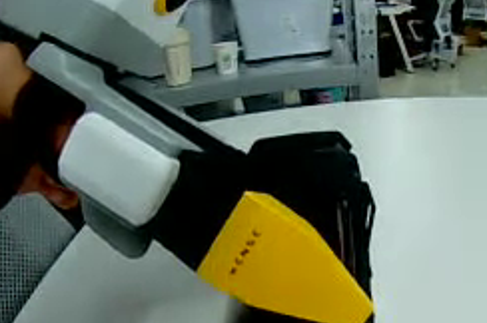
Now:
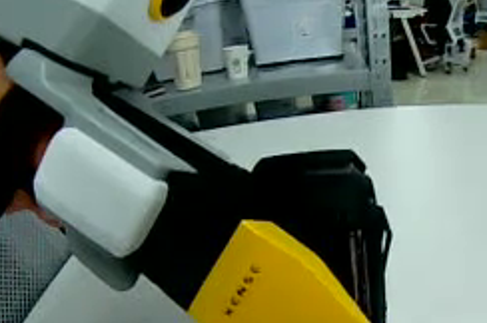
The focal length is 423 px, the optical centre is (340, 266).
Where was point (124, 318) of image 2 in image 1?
[122, 297]
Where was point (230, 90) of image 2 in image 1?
[219, 86]
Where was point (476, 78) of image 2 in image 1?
[463, 75]
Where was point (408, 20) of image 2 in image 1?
[395, 17]
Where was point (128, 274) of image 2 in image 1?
[141, 241]
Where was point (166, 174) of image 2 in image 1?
[179, 153]
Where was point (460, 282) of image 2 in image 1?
[445, 258]
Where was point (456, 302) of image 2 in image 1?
[441, 276]
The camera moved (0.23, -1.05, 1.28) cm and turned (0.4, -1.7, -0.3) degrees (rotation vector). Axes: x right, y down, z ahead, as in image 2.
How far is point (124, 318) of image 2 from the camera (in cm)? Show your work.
In image 1: (122, 297)
Lens distortion: too large to triangulate
Depth by eye ≈ 21.2 cm
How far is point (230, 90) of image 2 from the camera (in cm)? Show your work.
In image 1: (219, 86)
Lens distortion: too large to triangulate
Depth by eye ≈ 90.7 cm
